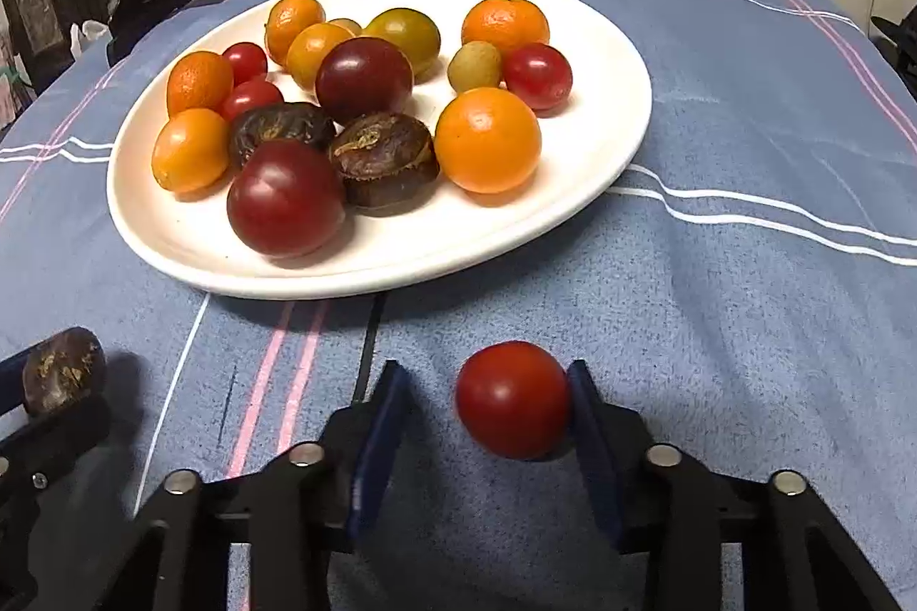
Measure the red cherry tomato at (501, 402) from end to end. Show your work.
True size ~ 2.8 cm
Edges: (458, 411), (567, 391)
Apparent size = sqrt((567 - 458)**2 + (411 - 391)**2) = 111 px
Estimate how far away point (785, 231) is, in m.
0.155
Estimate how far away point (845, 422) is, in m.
0.107
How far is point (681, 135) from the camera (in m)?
0.190
